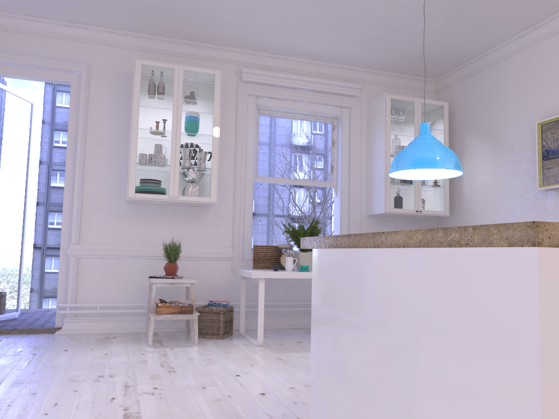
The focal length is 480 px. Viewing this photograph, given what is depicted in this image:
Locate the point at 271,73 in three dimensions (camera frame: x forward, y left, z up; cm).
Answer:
(516, 8, 145)

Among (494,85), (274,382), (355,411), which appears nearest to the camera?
(355,411)

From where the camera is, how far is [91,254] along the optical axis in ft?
15.0

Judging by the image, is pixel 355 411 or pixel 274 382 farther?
pixel 274 382

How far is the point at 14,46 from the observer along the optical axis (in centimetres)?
452

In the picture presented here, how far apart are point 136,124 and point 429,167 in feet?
8.56

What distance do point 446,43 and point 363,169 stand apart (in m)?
1.56

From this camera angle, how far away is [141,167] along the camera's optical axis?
14.4ft

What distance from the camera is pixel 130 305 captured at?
4597mm

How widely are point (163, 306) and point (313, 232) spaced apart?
1.57 m

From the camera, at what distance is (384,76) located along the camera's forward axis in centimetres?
571

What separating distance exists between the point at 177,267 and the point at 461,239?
357cm

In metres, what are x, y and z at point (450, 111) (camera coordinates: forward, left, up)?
(5.68, -2.00, 1.15)

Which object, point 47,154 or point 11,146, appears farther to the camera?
point 47,154

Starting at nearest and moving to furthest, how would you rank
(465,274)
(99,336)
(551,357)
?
1. (551,357)
2. (465,274)
3. (99,336)

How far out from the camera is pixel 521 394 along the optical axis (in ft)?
2.79

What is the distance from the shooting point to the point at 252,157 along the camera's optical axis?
17.0 feet

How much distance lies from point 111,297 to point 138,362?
1.41 m

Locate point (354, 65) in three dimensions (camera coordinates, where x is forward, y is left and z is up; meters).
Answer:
(5.52, -0.85, 1.64)

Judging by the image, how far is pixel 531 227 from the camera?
0.85 meters

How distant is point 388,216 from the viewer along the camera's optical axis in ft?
18.4

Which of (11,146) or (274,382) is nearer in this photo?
(274,382)

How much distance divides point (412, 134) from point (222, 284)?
8.61 ft
